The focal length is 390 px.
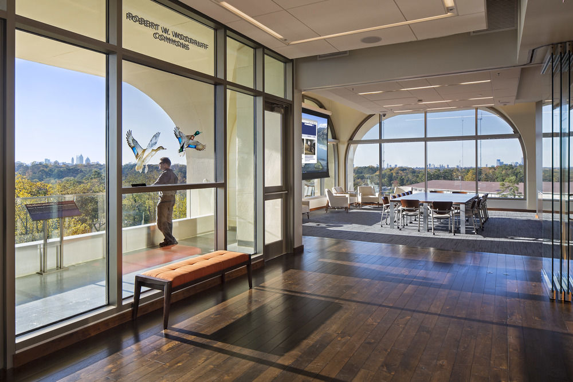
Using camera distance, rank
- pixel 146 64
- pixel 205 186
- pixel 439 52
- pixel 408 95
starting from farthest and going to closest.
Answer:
pixel 408 95
pixel 439 52
pixel 205 186
pixel 146 64

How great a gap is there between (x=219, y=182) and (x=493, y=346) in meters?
3.84

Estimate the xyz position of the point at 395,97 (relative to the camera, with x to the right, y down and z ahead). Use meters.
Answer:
(2.88, -2.47, 10.43)

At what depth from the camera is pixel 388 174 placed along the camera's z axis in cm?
1723

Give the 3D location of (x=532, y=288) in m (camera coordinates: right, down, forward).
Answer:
(3.29, 1.30, 5.29)

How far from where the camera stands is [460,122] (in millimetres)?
15742

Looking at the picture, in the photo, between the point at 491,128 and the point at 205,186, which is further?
the point at 491,128

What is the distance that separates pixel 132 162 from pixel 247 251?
271cm

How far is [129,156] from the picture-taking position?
14.3 ft

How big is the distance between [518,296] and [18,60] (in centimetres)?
592

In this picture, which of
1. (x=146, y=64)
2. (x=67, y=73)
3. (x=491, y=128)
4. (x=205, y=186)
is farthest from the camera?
(x=491, y=128)

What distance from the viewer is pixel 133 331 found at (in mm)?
3879

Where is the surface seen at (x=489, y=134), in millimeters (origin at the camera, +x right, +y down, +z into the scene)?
(7847, -2176, 15297)

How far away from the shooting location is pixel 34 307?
11.5 feet

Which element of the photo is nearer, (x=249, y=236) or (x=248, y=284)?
(x=248, y=284)

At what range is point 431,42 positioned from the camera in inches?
255

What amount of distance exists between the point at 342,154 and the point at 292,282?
12.7 meters

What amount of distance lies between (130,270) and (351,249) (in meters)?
4.66

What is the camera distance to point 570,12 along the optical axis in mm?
4043

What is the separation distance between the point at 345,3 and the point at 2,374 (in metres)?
4.82

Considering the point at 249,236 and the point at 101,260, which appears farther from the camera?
the point at 249,236

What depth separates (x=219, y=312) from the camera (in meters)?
4.39

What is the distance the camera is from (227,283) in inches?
220
